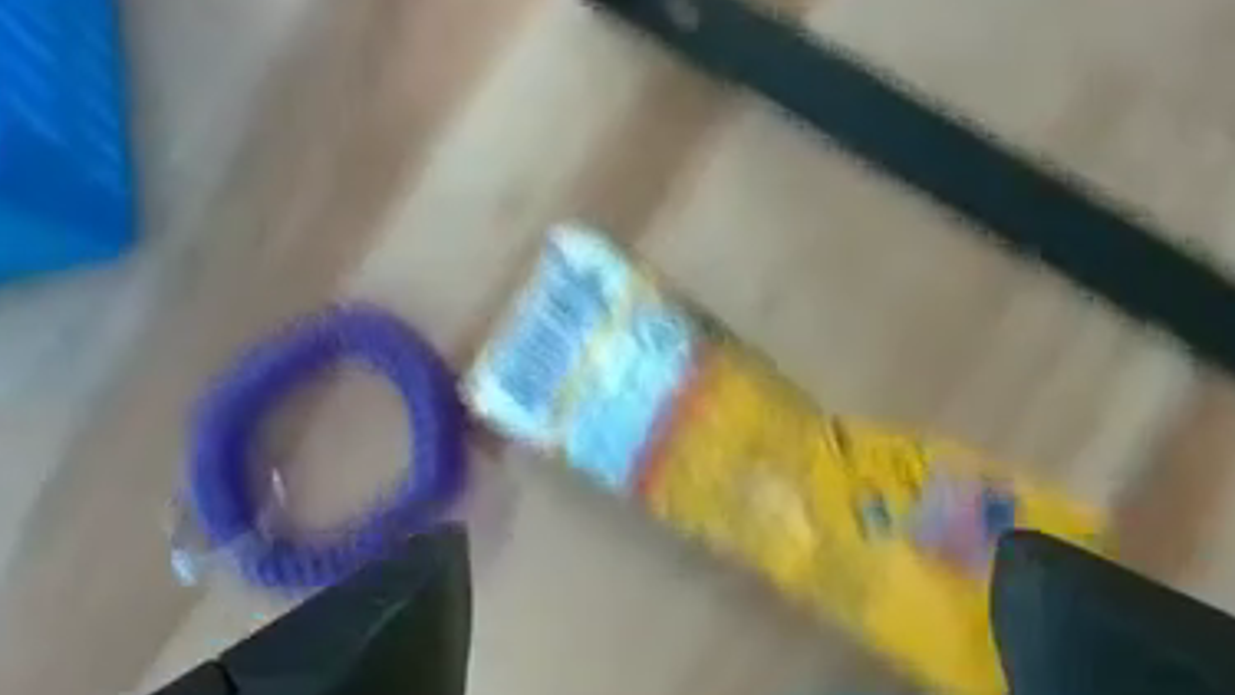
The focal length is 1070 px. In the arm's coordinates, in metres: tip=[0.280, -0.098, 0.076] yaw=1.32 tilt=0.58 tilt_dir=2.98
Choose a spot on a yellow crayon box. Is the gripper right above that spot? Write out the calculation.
Yellow crayon box: at (864, 508)
Going straight down, the gripper lands at: (714, 608)
Error right in the picture ≈ 0.022 m
Error up in the picture ≈ 0.013 m
Picture right, in the arm's axes = (cos(yaw), sin(yaw)) = (cos(1.32), sin(1.32)) = (0.248, 0.969)
Picture up, in the arm's axes = (-sin(yaw), cos(yaw)) = (-0.969, 0.248)
Move = error right × picture right + error up × picture up = 0.022 × (0.248, 0.969) + 0.013 × (-0.969, 0.248) = (-0.007, 0.025) m
Target = tip + move = (0.280, -0.098) + (-0.007, 0.025) = (0.273, -0.073) m
Distance to move = √((-0.007)² + 0.025²) = 0.026 m
Lined up (within 0.02 m)? 0.026 ≥ 0.02, so no
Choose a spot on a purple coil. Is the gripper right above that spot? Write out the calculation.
Purple coil: at (350, 334)
Going straight down, the gripper lands at: (714, 608)
Error right in the picture ≈ -0.064 m
Error up in the picture ≈ 0.049 m
Picture right, in the arm's axes = (cos(yaw), sin(yaw)) = (cos(1.32), sin(1.32)) = (0.248, 0.969)
Picture up, in the arm's axes = (-sin(yaw), cos(yaw)) = (-0.969, 0.248)
Move = error right × picture right + error up × picture up = -0.064 × (0.248, 0.969) + 0.049 × (-0.969, 0.248) = (-0.063, -0.050) m
Target = tip + move = (0.280, -0.098) + (-0.063, -0.050) = (0.217, -0.148) m
Distance to move = √((-0.063)² + (-0.050)²) = 0.080 m
Lined up (within 0.02 m)? 0.080 ≥ 0.02, so no
